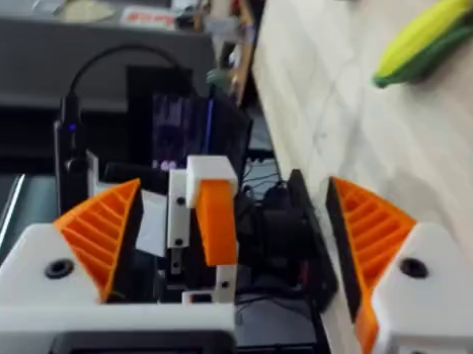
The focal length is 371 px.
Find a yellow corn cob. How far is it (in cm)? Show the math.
Pixel: (424, 35)
Edges: (410, 22), (442, 60)
Size in pixels = √((442 − 410)² + (60 − 22)²) = 50 px
Physical size ≈ 3.7 cm
Distance = focal length × physical size ÷ size in pixels = 371 × 3.7 ÷ 50 = 27.5 cm
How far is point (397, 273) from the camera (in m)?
0.113
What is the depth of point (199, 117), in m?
1.221
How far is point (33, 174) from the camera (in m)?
3.141
